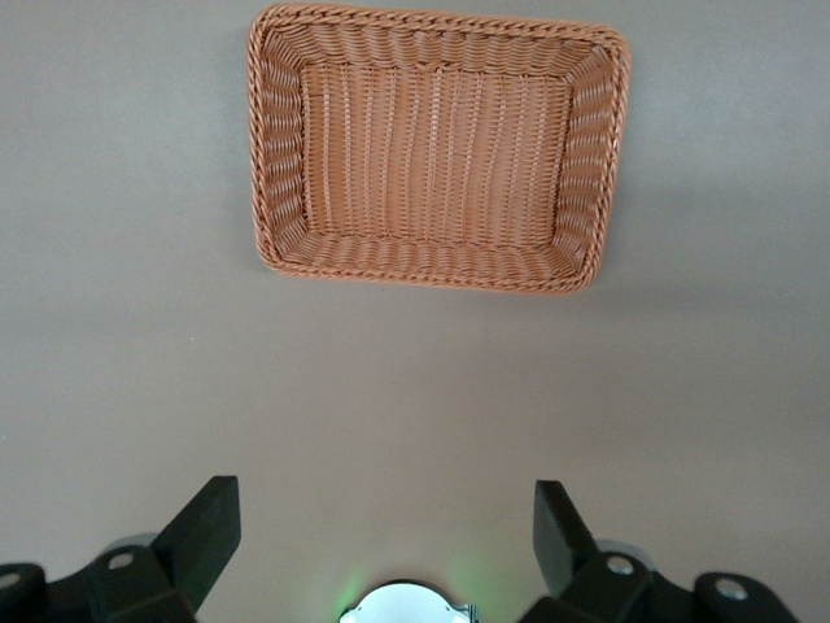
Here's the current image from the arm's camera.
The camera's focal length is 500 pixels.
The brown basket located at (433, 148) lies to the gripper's right.
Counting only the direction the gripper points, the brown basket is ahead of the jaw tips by 37.9 centimeters.
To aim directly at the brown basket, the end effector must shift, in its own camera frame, up.
